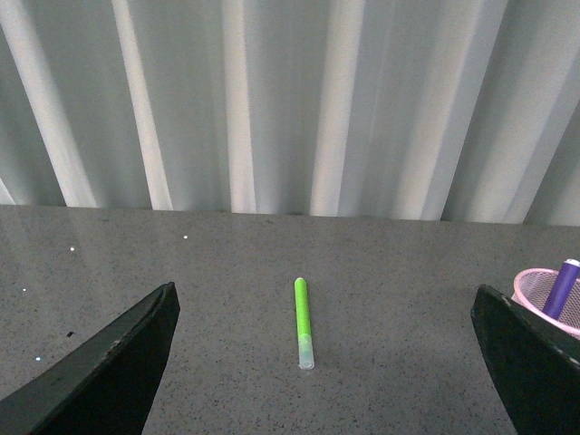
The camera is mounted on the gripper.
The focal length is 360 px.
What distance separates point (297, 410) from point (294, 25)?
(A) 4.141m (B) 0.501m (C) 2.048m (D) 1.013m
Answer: B
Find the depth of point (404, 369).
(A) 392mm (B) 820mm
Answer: A
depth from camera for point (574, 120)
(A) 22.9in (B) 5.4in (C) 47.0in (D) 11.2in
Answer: A
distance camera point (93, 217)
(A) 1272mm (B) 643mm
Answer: B
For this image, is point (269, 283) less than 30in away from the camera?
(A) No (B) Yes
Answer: B
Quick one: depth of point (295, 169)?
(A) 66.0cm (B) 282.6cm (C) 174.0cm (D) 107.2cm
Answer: A
